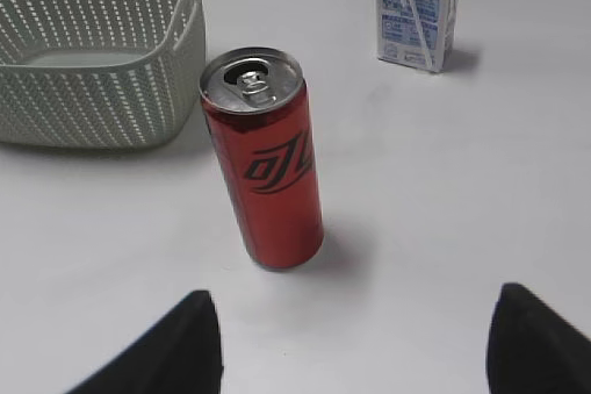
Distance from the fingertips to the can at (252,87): 19.7 centimetres.
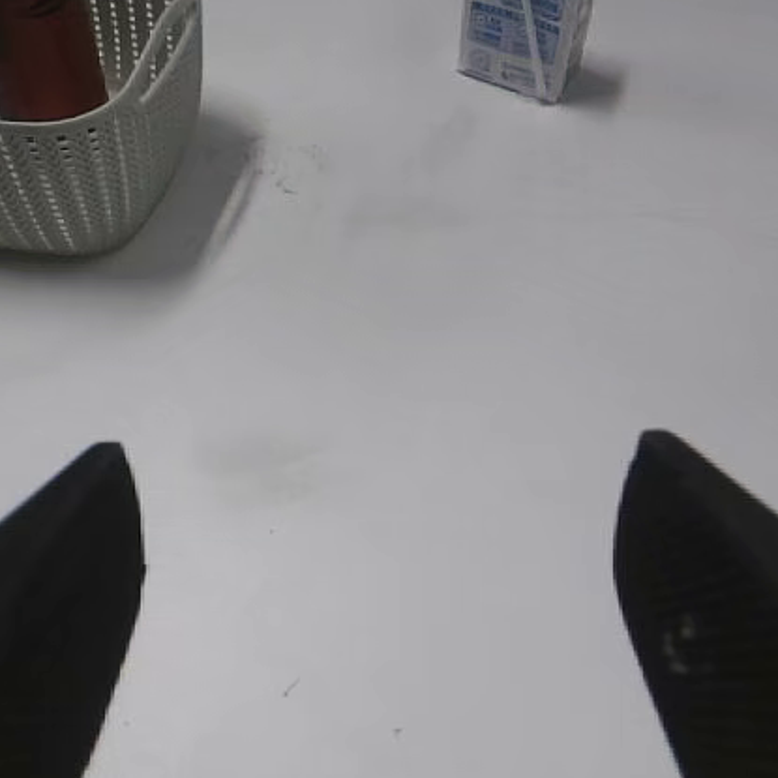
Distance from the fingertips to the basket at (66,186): 30.1 centimetres.
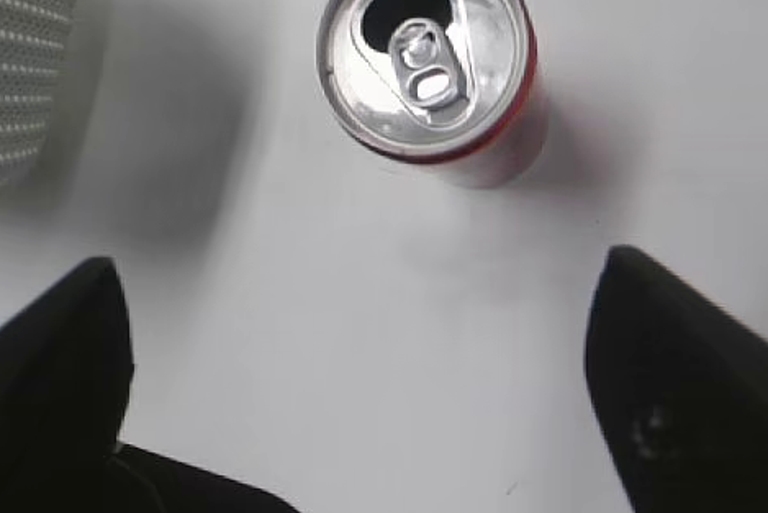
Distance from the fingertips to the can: 7.4 centimetres.
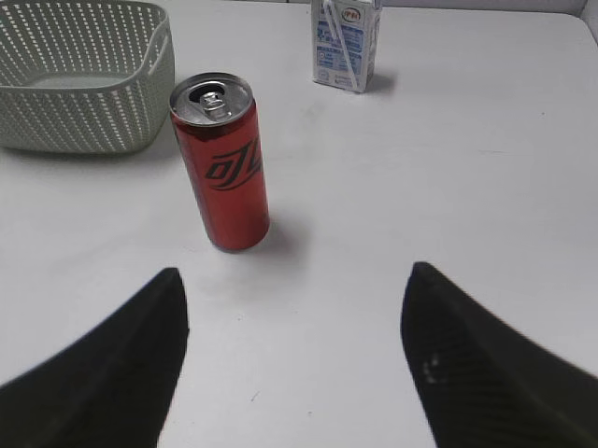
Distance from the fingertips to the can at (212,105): 19.6 centimetres.
